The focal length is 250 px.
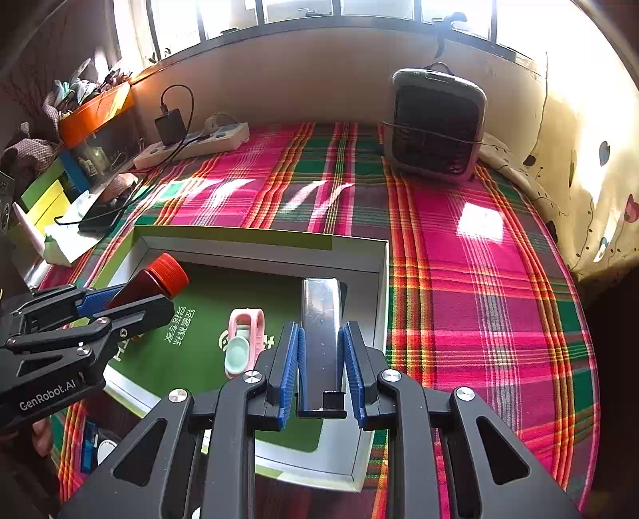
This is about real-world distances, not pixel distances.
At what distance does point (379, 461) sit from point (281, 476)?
59 millimetres

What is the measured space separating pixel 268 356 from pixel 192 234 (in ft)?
0.480

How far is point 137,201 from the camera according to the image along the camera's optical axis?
0.982 ft

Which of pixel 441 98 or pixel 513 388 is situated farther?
pixel 441 98

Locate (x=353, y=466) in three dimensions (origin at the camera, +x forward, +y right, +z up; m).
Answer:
(0.104, 0.020, -0.112)

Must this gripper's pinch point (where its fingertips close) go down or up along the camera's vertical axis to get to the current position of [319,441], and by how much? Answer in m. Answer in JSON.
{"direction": "down", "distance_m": 0.063}

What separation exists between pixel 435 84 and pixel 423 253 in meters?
0.184

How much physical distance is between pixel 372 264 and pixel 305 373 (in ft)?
0.316

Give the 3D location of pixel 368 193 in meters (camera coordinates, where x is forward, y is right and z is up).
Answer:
(0.254, 0.055, 0.080)

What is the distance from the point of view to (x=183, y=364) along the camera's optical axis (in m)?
0.148

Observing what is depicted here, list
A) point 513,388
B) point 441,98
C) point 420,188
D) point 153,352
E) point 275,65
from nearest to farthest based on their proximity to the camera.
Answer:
point 513,388 < point 153,352 < point 441,98 < point 420,188 < point 275,65

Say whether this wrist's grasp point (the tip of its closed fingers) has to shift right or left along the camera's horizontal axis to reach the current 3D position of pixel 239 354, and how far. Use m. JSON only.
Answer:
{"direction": "left", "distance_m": 0.046}

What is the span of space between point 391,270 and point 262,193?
166 mm

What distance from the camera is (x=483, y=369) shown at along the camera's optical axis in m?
0.131

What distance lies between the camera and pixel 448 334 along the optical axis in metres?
0.152

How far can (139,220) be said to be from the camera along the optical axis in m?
0.259

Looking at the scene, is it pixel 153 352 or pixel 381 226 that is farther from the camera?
pixel 381 226

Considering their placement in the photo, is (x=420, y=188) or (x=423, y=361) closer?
(x=423, y=361)

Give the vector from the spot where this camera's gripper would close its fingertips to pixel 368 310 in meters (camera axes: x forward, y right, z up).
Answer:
(0.037, 0.034, 0.007)

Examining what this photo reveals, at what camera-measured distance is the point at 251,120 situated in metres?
0.435

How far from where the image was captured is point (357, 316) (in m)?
0.164

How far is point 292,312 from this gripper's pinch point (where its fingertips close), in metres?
0.045

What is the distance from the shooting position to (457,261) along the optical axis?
0.190 metres

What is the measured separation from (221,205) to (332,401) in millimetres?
238

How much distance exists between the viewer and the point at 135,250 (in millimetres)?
205

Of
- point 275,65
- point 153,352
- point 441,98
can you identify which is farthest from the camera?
point 275,65

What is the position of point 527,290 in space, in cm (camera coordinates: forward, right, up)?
(16.4, 19.2, -2.1)
